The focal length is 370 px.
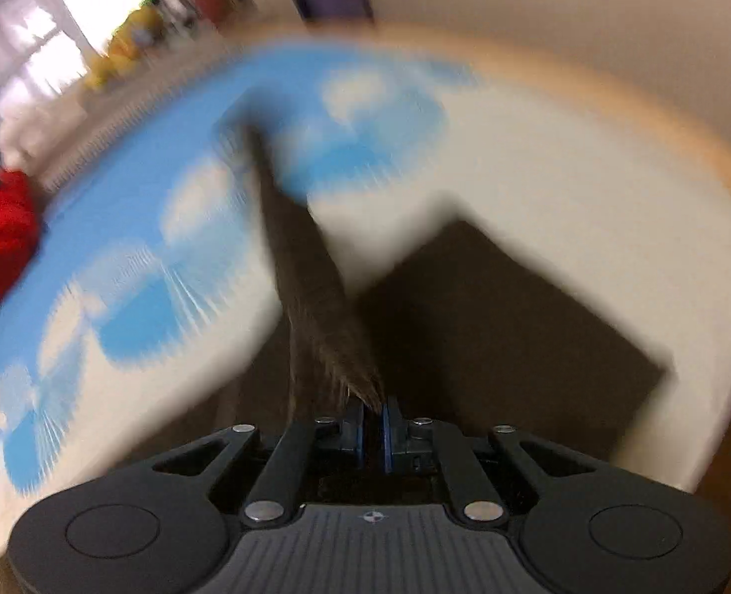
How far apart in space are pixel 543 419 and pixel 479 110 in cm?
37.7

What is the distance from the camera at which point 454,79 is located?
0.474 m

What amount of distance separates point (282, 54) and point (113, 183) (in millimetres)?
508

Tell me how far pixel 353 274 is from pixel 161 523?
11.11 inches

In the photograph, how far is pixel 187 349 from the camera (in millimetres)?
330

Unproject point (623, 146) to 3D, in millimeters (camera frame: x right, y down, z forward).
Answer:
(280, -170, 313)

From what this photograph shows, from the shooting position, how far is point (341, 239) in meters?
0.352

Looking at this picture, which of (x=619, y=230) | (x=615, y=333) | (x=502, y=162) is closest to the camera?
(x=615, y=333)

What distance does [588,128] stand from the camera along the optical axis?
343 millimetres

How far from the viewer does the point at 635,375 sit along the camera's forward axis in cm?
20.6

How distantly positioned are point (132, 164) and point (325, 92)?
470mm

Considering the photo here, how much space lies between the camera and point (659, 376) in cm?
19.9

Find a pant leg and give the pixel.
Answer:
(308, 260)

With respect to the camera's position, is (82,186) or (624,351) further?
(82,186)

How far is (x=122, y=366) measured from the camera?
13.59 inches

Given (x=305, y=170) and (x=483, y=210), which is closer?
(x=483, y=210)

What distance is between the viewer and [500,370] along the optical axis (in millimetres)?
238

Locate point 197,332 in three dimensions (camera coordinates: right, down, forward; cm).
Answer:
(-16.4, 3.3, 33.9)
